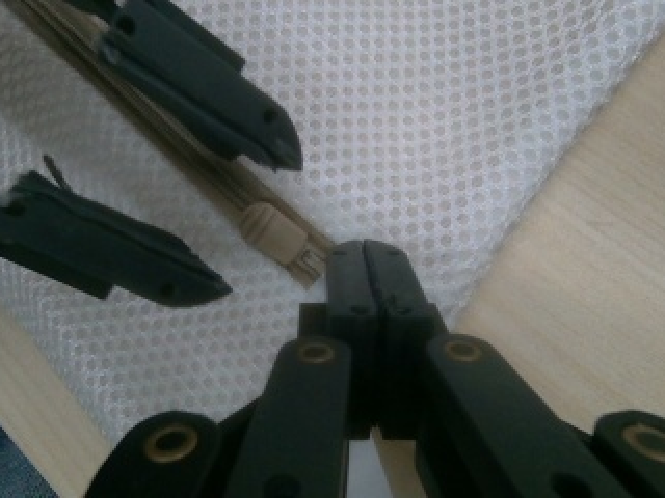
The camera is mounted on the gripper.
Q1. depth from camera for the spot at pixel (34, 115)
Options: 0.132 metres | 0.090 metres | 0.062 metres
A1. 0.132 metres

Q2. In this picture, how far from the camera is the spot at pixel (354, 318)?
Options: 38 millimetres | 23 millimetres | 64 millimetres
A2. 64 millimetres

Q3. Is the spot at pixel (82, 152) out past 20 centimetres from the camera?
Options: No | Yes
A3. No

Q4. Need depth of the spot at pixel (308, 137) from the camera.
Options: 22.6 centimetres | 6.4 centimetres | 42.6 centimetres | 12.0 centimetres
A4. 12.0 centimetres

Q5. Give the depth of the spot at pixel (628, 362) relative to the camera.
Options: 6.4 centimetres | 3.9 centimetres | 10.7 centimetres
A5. 10.7 centimetres

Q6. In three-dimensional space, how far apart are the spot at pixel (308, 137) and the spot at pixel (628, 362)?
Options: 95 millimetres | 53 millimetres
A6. 95 millimetres

